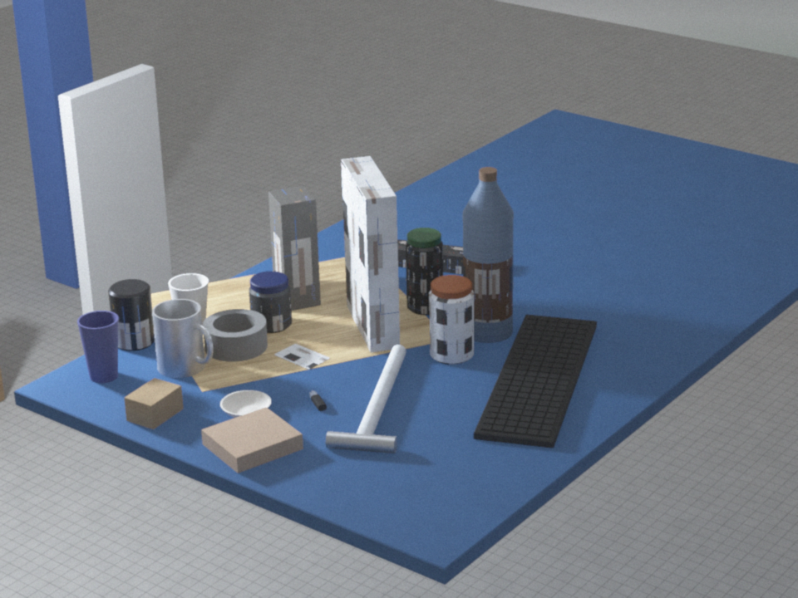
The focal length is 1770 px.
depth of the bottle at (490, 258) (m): 3.05
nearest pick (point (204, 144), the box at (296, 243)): box at (296, 243)
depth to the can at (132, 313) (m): 3.09
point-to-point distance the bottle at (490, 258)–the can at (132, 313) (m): 0.63
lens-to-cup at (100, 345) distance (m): 2.98
